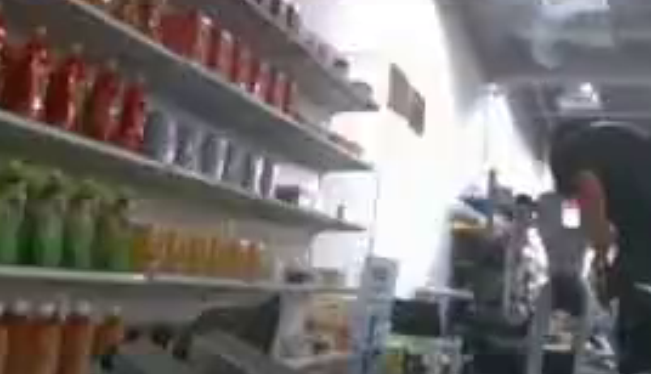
i need the depth for the spot at (244, 159)
(Unit: m) Reply in plain English.
=> The estimated depth of the spot at (244, 159) from the camera is 2.5 metres.
i need the depth for the spot at (457, 200)
(Unit: m) Reply in plain English.
=> The estimated depth of the spot at (457, 200) from the camera is 4.9 metres.
i need the depth for the spot at (117, 88)
(Unit: m) Reply in plain English.
=> The estimated depth of the spot at (117, 88) from the camera is 1.8 metres.
i need the depth for the spot at (64, 190)
(Unit: m) Reply in plain English.
=> The estimated depth of the spot at (64, 190) from the camera is 1.7 metres.
i need the depth for the spot at (251, 74)
(Unit: m) Reply in plain English.
=> The estimated depth of the spot at (251, 74) from the camera is 2.3 metres.
i need the depth for the spot at (416, 132)
(Unit: m) Reply in plain English.
=> The estimated depth of the spot at (416, 132) from the camera is 4.2 metres.
What distance separates the spot at (377, 69) from the camera? (Unit: m) Reply in plain English.
=> The spot at (377, 69) has a depth from the camera of 3.7 metres.
Estimate the real-world distance between the spot at (457, 200) and the spot at (64, 190). (Unit: m) Reply in plain English.
=> A string stretched from the spot at (457, 200) to the spot at (64, 190) would measure 3.5 metres.
